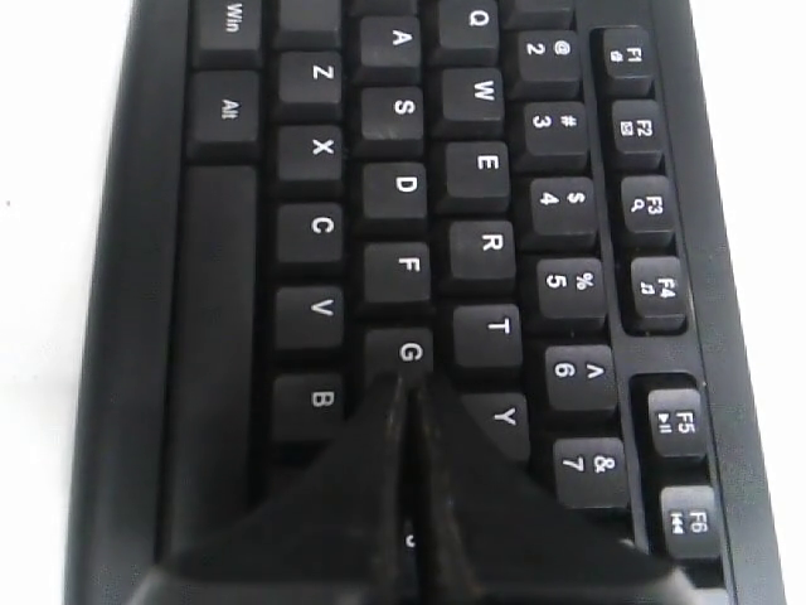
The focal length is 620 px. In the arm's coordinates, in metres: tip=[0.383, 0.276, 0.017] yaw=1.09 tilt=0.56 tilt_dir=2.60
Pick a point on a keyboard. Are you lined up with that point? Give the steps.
Keyboard: at (466, 189)
Where the gripper would land: (407, 448)
Error right in the image ≈ 0.012 m
Error up in the image ≈ 0.057 m
Image right, in the arm's axes = (cos(yaw), sin(yaw)) = (cos(1.09), sin(1.09)) = (0.462, 0.887)
Image up, in the arm's axes = (-sin(yaw), cos(yaw)) = (-0.887, 0.462)
Move = error right * image right + error up * image up = 0.012 * (0.462, 0.887) + 0.057 * (-0.887, 0.462) = (-0.045, 0.037) m
Goal = tip + move = (0.383, 0.276) + (-0.045, 0.037) = (0.338, 0.313) m
Distance to move = sqrt((-0.045)^2 + 0.037^2) = 0.058 m
Lined up (within 0.02 m)? 0.058 >= 0.02, so no
